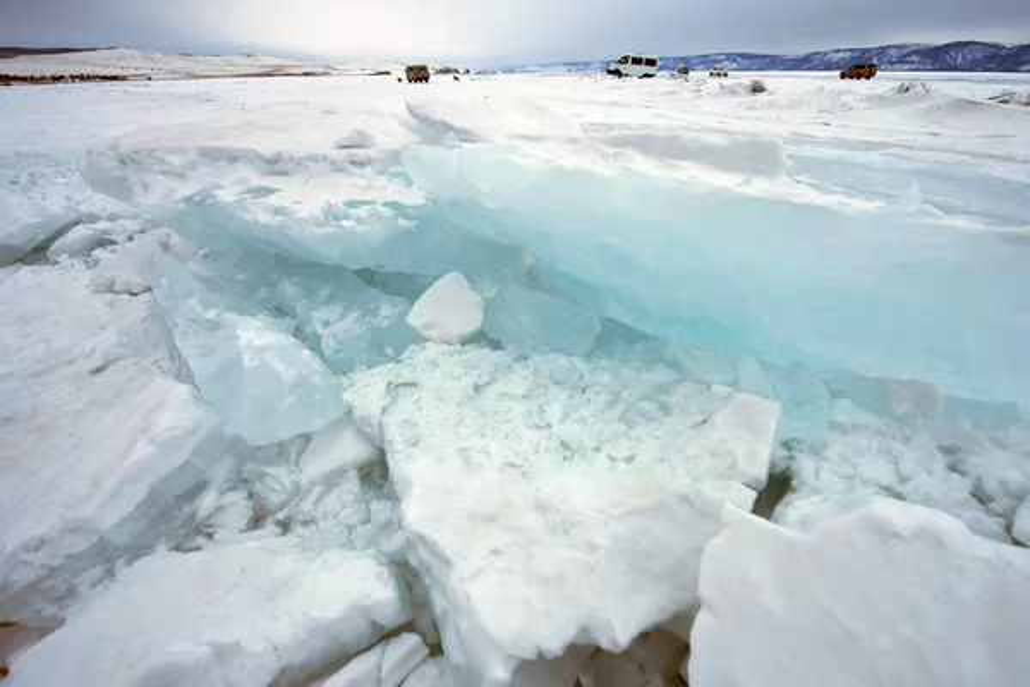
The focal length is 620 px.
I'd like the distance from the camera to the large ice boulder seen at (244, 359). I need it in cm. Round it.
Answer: I'd say 243 cm.
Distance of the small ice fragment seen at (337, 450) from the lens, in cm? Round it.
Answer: Looks like 235 cm.
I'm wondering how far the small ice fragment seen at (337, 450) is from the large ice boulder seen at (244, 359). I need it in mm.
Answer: approx 526 mm
